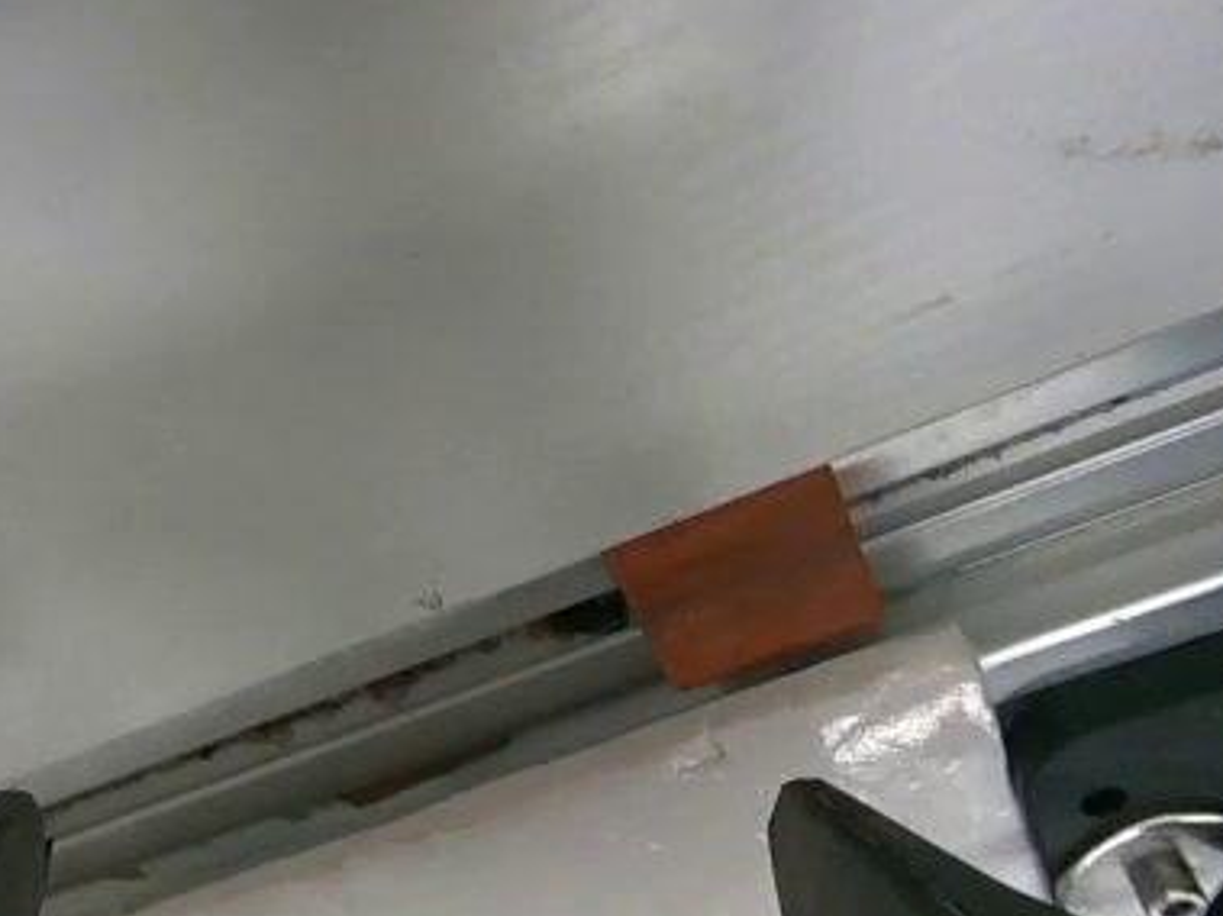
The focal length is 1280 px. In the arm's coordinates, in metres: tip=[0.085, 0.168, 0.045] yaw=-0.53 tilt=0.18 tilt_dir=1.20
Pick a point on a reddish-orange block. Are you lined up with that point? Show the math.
Reddish-orange block: pixel (743, 578)
Spot straight below the gripper: (418, 651)
Gap right in the picture ~ 0.042 m
Gap up in the picture ~ 0.012 m
Picture right, in the arm's axes = (cos(yaw), sin(yaw)) = (cos(-0.53), sin(-0.53)) = (0.863, -0.506)
Picture up, in the arm's axes = (-sin(yaw), cos(yaw)) = (0.506, 0.863)
Move = gap right * picture right + gap up * picture up = 0.042 * (0.863, -0.506) + 0.012 * (0.506, 0.863) = (0.042, -0.011) m
Goal = tip + move = (0.085, 0.168) + (0.042, -0.011) = (0.127, 0.157) m
Length of the move = sqrt(0.042**2 + (-0.011)**2) = 0.043 m
Lined up (within 0.02 m)? 0.043 >= 0.02, so no
